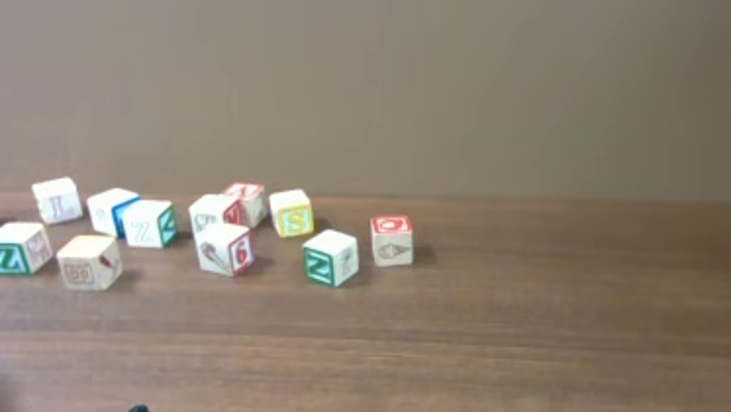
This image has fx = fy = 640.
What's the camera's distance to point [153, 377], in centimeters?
40.4 cm
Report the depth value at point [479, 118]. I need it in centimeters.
59.1 cm
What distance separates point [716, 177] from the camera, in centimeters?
58.0 cm
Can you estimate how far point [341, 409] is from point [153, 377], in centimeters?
12.0 cm
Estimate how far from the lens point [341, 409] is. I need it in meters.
0.367 m
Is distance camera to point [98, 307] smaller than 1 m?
Yep
